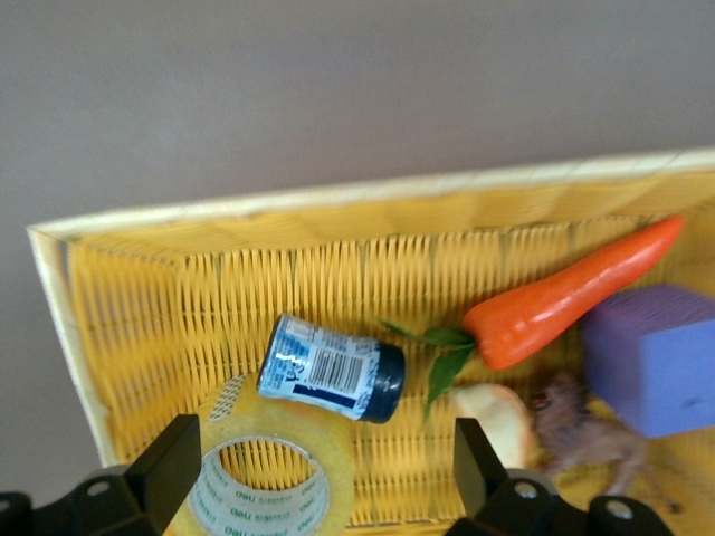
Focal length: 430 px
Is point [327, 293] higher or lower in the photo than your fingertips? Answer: higher
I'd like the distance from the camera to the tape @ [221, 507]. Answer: approximately 0.277 metres
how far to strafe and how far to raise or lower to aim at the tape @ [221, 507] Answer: 0.078 metres to the left, 0.107 metres down
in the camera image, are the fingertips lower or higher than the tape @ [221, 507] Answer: higher
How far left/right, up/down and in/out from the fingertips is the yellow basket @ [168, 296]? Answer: 0.106 metres to the left, 0.031 metres up, 0.106 metres forward
